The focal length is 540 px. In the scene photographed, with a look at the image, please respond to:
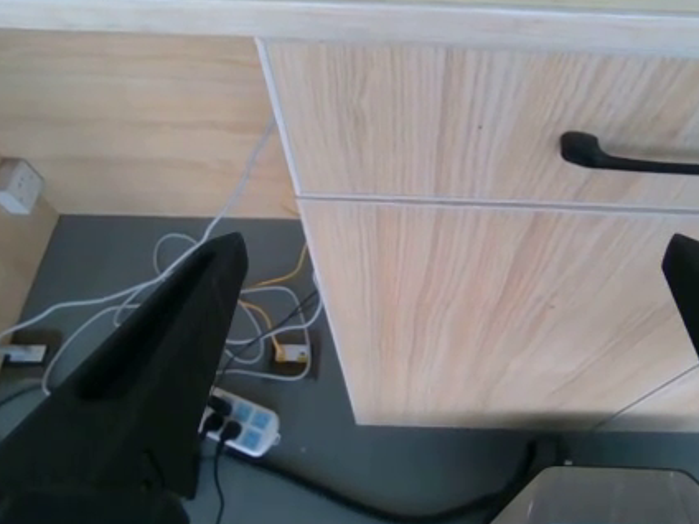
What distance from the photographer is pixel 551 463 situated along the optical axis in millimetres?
1010

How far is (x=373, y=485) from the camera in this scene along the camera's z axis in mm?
1061

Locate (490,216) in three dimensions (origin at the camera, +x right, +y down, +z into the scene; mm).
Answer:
(108, -35, 408)

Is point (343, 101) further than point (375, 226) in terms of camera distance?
No

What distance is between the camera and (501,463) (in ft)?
3.464

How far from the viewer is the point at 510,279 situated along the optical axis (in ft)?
1.632

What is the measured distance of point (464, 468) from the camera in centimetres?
105.9

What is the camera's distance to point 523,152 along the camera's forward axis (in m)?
0.343

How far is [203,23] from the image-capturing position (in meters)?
0.292

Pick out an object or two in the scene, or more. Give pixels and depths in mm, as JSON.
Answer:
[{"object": "drawers", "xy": [554, 99], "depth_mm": 300}]

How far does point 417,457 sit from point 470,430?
0.392ft

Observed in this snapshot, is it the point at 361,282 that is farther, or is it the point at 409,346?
the point at 409,346

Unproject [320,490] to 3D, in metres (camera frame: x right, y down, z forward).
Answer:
(-0.054, 0.442, 1.061)

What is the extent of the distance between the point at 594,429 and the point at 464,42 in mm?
993

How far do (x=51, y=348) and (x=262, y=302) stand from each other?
17.10 inches

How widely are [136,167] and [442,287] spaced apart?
2.908 feet

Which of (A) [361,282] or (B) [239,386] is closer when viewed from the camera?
(A) [361,282]

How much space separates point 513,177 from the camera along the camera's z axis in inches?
14.40
